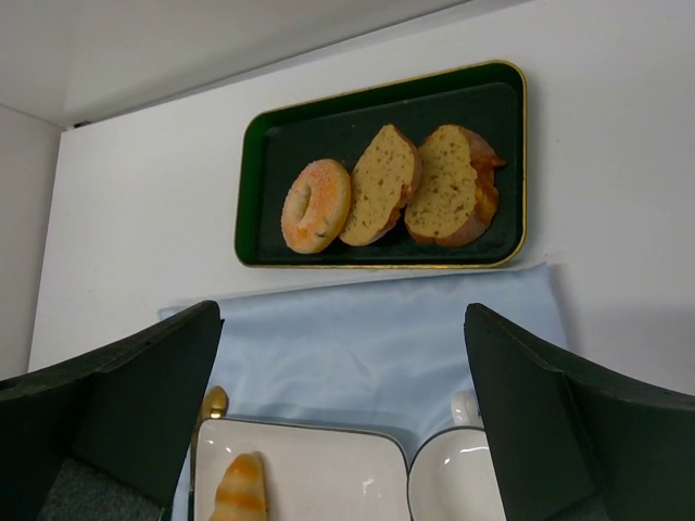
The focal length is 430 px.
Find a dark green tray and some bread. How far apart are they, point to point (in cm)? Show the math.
Dark green tray: at (250, 185), depth ≈ 49.8 cm
Bread: at (239, 494), depth ≈ 41.1 cm
Difference across the image ≈ 31.5 cm
Depth difference = 49.8 − 41.1 = 8.7 cm
Distance = √(difference across the image² + depth difference²) = √(31.5² + 8.7²) = 32.7 cm
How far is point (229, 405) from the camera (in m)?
0.484
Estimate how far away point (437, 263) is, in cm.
38.3
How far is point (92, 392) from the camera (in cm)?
8.1
